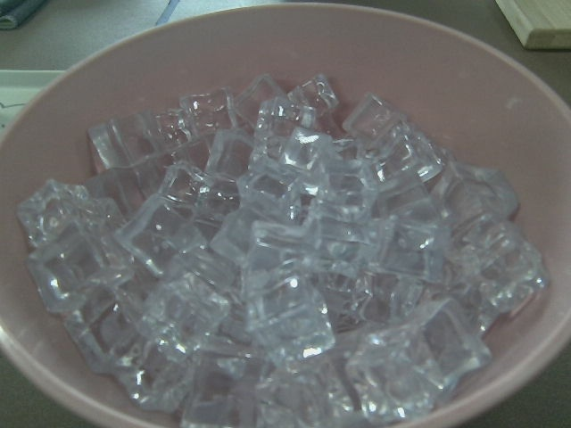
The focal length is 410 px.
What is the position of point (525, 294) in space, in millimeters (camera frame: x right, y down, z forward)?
(76, 25, 131)

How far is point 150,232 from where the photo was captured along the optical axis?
0.157 m

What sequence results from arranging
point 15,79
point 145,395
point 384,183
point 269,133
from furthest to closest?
point 15,79, point 269,133, point 384,183, point 145,395

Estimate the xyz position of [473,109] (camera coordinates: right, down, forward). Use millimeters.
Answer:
(82, -47, 182)

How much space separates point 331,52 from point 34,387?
0.210m

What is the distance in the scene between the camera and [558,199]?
0.461 feet

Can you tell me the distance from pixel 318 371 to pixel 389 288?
45 mm

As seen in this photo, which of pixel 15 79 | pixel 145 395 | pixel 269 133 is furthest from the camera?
pixel 15 79

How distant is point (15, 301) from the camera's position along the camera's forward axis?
4.57 inches

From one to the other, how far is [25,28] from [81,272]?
1.338ft

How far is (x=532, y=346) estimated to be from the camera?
0.100 m

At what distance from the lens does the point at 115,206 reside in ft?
0.564

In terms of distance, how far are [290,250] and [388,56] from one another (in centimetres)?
11.6

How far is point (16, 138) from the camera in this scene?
15.1 cm

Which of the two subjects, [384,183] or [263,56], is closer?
[384,183]

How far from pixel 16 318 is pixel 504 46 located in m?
0.409

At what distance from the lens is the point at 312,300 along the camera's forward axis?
5.22 inches

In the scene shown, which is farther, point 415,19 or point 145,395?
point 415,19

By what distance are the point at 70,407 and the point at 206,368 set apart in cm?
4.4

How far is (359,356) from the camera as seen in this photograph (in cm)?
11.6

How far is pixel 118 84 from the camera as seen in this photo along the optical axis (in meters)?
0.191

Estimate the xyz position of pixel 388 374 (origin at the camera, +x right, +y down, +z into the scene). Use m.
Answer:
(0.027, 0.042, 0.111)
